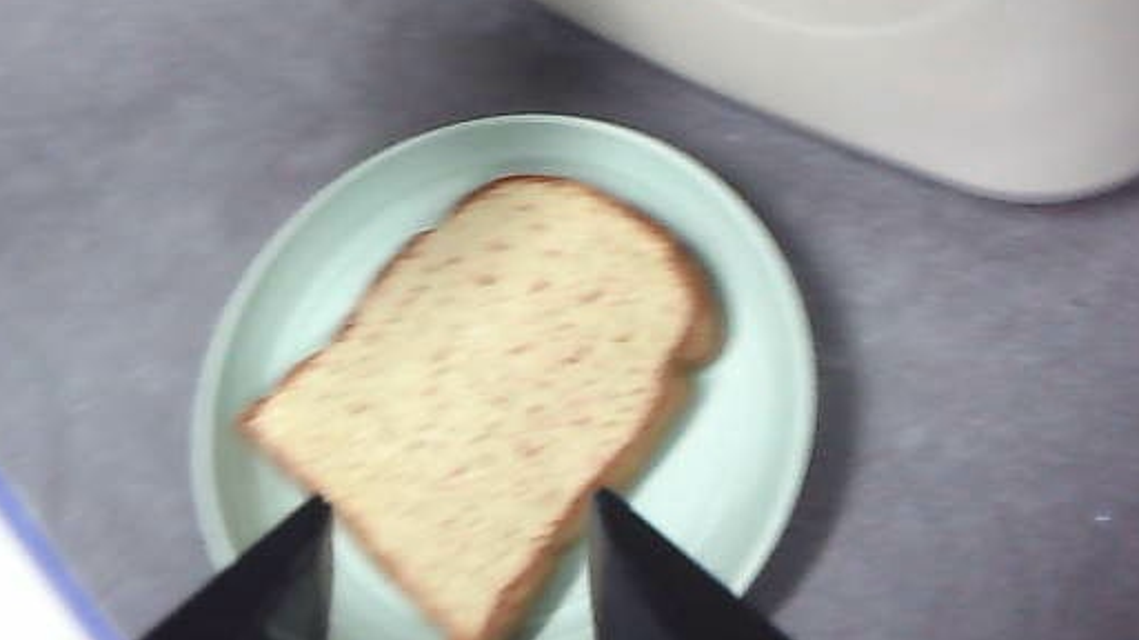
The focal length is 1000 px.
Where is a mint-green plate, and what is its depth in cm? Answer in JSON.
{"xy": [720, 483], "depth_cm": 29.8}
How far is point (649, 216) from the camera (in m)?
0.330
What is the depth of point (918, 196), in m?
0.318
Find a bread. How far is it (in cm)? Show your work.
Position in the image: (505, 378)
Edge pixels: (362, 543), (664, 230)
Span in the image = √((664 − 362)² + (543 − 230)²) = 435 px
True span ≈ 13.5 cm
Depth = focal length × true span / span in the image = 1000 × 13.5 / 435 = 31.0 cm
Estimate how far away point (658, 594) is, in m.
0.094
